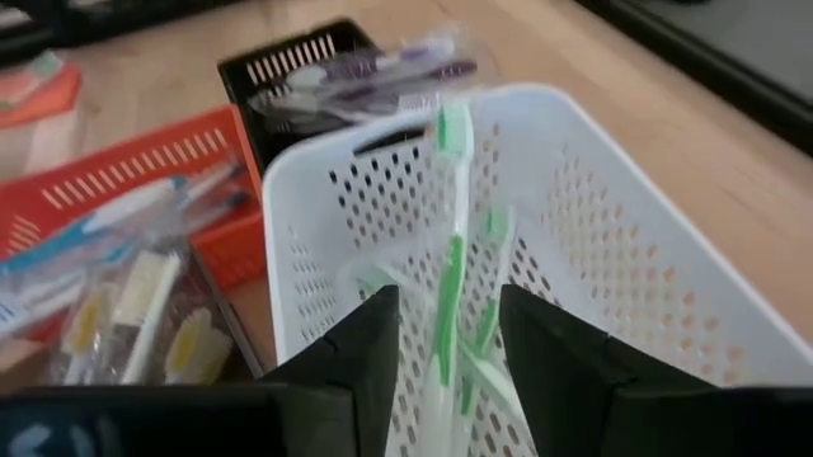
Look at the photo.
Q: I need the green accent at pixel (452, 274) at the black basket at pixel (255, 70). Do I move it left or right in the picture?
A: Left
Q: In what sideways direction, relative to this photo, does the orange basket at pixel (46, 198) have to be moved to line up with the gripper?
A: Right
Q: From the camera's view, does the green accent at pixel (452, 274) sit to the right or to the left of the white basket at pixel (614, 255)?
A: Left
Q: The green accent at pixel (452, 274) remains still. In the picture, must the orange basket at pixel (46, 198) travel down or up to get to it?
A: Down
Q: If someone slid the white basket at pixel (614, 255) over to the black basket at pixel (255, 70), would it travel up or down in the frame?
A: Up
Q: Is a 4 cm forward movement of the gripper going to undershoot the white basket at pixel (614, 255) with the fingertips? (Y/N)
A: Y
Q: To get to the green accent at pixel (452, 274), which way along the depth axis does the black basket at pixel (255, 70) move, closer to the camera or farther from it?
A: Closer
